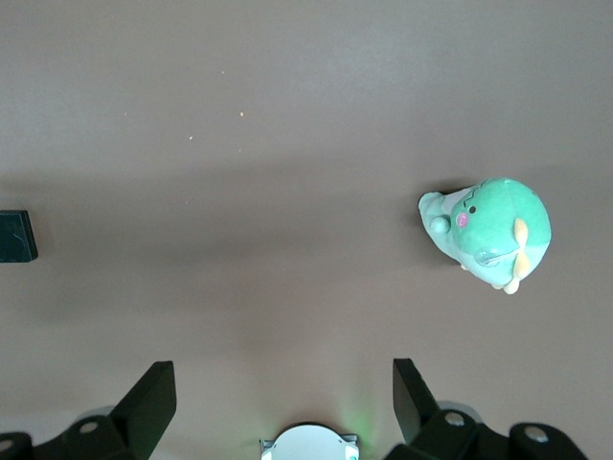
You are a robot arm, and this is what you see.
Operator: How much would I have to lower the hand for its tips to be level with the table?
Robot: 0.410 meters
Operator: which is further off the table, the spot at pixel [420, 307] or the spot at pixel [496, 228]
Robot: the spot at pixel [496, 228]
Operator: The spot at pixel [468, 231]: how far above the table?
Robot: 0.150 meters
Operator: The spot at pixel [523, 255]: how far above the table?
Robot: 0.178 meters
